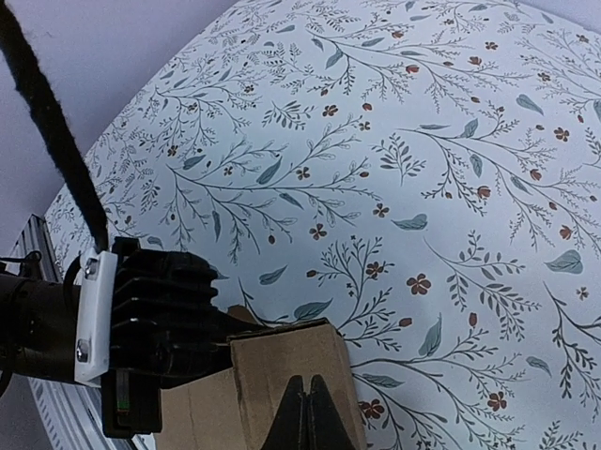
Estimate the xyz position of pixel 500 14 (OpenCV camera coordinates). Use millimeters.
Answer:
(263, -277, 304)

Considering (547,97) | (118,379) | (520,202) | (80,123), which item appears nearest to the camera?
(118,379)

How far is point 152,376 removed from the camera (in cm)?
12.7

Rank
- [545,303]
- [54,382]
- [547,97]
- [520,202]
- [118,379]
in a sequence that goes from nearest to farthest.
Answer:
[118,379], [545,303], [520,202], [547,97], [54,382]

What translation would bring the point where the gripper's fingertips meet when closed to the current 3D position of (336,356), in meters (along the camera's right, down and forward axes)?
(0.014, 0.007, 0.041)

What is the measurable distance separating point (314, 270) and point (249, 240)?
0.069 meters

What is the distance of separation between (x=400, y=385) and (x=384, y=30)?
0.395 m

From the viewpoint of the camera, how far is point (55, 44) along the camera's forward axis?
14.72 inches

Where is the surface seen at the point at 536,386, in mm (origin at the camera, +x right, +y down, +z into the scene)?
(161, 113, 159)

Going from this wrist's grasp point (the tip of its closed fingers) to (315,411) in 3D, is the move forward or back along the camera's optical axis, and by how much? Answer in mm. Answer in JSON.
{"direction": "back", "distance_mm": 23}

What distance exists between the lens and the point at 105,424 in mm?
105

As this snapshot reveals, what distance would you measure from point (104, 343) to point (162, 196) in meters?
0.273

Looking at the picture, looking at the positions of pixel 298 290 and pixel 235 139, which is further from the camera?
pixel 235 139

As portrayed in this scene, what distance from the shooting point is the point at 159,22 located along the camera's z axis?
499 mm

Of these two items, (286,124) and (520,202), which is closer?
(520,202)

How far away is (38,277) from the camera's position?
0.392m

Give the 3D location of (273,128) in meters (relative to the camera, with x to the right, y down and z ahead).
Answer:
(-0.031, -0.102, 0.335)

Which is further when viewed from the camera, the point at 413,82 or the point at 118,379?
the point at 413,82

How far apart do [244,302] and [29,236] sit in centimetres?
52.3

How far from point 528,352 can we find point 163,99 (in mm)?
552

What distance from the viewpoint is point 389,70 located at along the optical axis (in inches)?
12.49

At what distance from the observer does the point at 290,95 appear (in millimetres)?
350

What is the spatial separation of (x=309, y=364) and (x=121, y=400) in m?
0.089

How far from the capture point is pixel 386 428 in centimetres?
18.5

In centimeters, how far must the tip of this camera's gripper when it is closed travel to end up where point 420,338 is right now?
14.1

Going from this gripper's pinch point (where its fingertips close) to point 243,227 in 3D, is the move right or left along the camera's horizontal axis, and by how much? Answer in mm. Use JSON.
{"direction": "left", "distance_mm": 55}

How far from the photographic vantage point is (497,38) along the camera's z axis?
289mm
